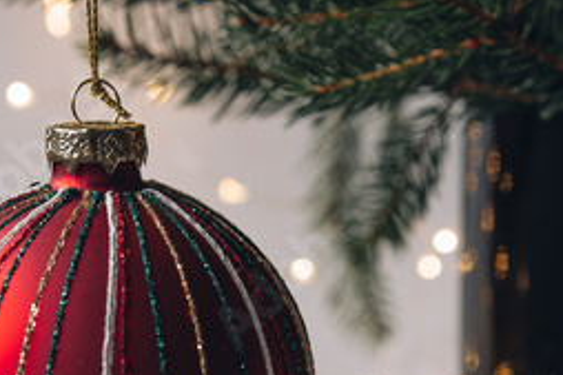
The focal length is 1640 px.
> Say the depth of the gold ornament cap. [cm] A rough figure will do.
31cm.
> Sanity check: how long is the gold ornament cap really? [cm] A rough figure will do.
2cm.
